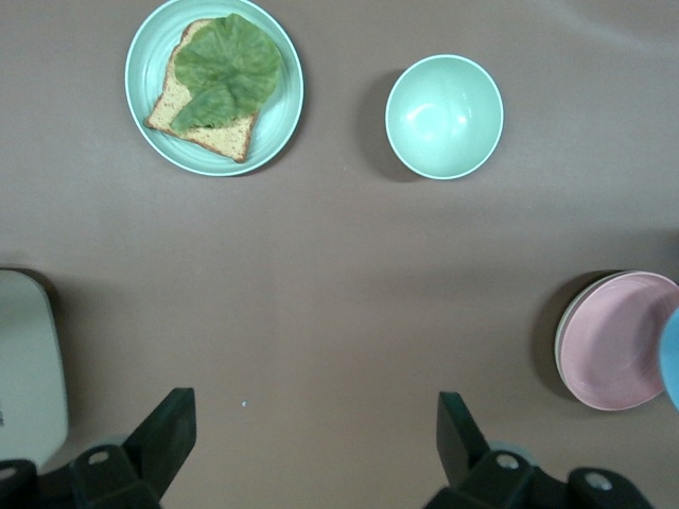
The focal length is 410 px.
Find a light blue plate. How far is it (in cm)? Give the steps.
Position in the image: (159, 34)
Edge pixels: (125, 88), (302, 88)
Size in the image = 302 - 125 = 177 px
True size ≈ 19.6 cm
Distance = focal length * true size / size in the image = 410 * 19.6 / 177 = 45.4 cm
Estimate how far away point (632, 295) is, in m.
0.558
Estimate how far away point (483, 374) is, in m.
0.571
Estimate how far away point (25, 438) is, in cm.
44.2
